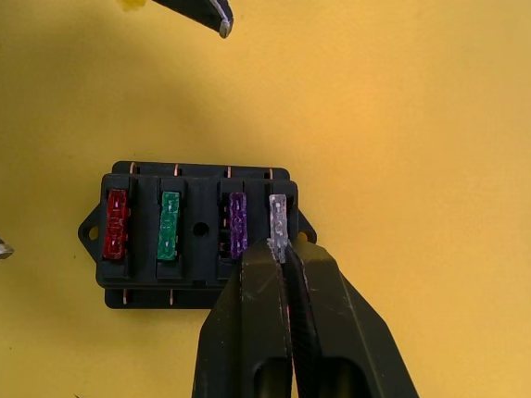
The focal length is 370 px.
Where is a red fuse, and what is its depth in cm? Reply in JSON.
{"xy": [117, 226], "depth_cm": 11.6}
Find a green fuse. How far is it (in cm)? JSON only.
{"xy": [168, 226], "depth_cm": 11.8}
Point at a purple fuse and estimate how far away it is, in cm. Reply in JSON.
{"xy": [238, 226], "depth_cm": 12.0}
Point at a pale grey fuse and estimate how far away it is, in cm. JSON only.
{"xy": [275, 214], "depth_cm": 11.2}
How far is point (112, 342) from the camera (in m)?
0.128
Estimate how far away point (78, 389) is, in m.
0.124
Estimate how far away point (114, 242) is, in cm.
11.5
